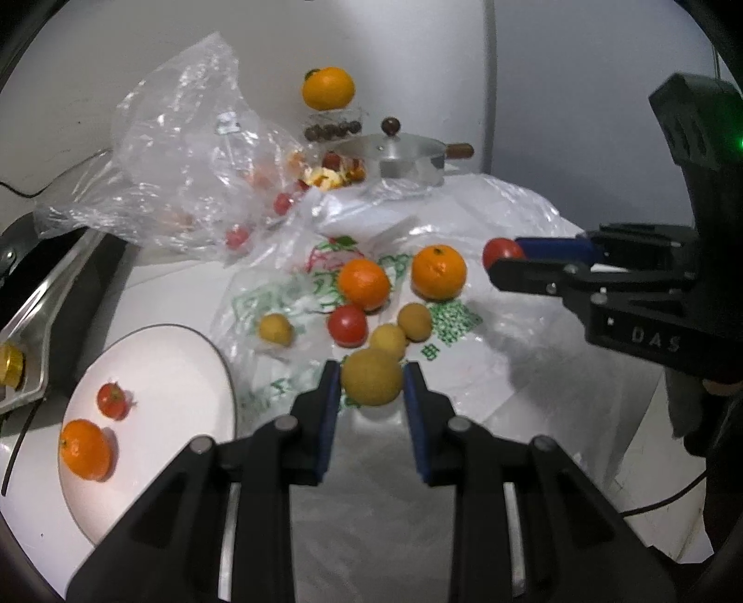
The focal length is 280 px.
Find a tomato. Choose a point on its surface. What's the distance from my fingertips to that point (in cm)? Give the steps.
Where the fingertips would meet: pixel (369, 373), depth ≈ 13.1 cm
Tomato: pixel (347, 323), depth ≈ 18.7 cm
Ahead = object depth - fingertip depth = 18.7 - 13.1 = 5.6 cm
Right of the fingertips ≈ -1.5 cm
Down from the fingertips ≈ -1.9 cm
Straight-line distance = √(ahead² + right² + down²) = √(5.6² + (-1.5)² + (-1.9)²) = 6.1 cm
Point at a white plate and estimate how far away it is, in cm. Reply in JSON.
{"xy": [174, 373], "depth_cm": 17.0}
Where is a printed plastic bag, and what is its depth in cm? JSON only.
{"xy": [197, 176], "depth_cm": 24.8}
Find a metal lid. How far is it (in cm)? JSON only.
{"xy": [390, 145], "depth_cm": 35.6}
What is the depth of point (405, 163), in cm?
33.6
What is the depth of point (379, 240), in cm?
23.3
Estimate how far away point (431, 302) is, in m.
0.227
